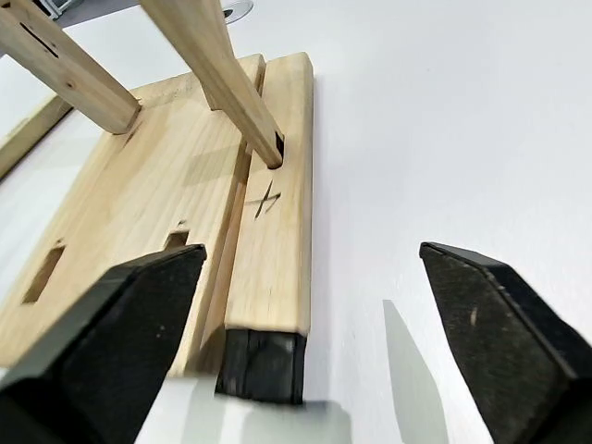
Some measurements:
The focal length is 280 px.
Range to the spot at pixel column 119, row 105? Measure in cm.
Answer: The spot at pixel column 119, row 105 has a depth from the camera of 22.1cm.
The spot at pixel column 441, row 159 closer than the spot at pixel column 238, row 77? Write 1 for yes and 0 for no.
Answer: 0
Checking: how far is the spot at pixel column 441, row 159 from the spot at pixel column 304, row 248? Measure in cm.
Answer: The distance of the spot at pixel column 441, row 159 from the spot at pixel column 304, row 248 is about 9.4cm.
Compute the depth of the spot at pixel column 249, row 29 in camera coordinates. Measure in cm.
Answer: Relative to the camera, the spot at pixel column 249, row 29 sits at a depth of 31.2cm.
